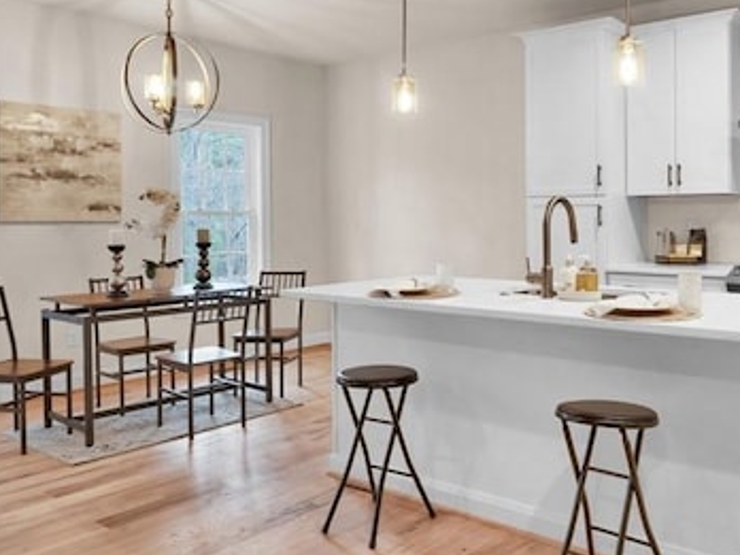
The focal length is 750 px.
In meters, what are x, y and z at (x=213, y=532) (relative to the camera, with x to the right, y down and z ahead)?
(-0.61, 1.02, 3.29)

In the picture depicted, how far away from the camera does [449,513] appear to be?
3.30 meters

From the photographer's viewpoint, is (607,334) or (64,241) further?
(64,241)

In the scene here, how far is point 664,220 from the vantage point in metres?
5.06

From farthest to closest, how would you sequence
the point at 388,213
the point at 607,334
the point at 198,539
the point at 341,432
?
the point at 388,213 → the point at 341,432 → the point at 198,539 → the point at 607,334

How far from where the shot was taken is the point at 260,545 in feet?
10.3

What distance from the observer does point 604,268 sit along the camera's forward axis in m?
4.75

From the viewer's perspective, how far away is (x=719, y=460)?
97.7 inches

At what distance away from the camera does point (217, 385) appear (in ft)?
17.3

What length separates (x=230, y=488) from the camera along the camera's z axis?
3795 millimetres

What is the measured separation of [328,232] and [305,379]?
1.99 m

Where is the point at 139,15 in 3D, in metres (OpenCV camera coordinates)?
(-1.71, -1.98, 5.82)

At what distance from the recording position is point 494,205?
244 inches

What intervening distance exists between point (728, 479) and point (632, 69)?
59.0 inches

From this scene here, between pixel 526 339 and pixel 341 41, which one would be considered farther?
pixel 341 41

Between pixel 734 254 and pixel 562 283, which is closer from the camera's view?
pixel 562 283

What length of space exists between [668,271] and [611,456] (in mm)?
1974

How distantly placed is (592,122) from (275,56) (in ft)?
11.1

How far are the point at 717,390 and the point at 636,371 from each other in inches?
11.8

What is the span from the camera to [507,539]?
3031mm

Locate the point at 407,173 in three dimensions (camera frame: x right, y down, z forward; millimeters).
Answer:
(353, -960, 6868)

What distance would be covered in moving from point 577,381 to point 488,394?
0.44m

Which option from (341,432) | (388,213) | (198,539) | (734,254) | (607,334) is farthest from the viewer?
(388,213)
